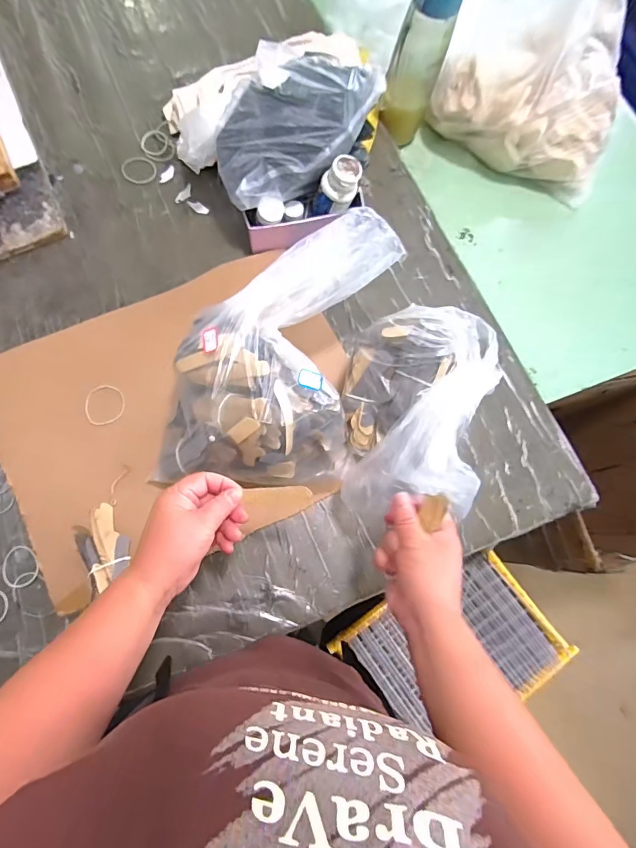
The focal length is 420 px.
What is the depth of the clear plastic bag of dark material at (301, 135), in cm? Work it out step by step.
Edge pixels: (282, 42), (283, 200)
True size ≈ 20.7 cm
Size in pixels = √((283 − 282)² + (200 − 42)²) = 158 px
Distance from the camera = focal length × true size ÷ size in pixels = 420 × 20.7 ÷ 158 = 55.0 cm
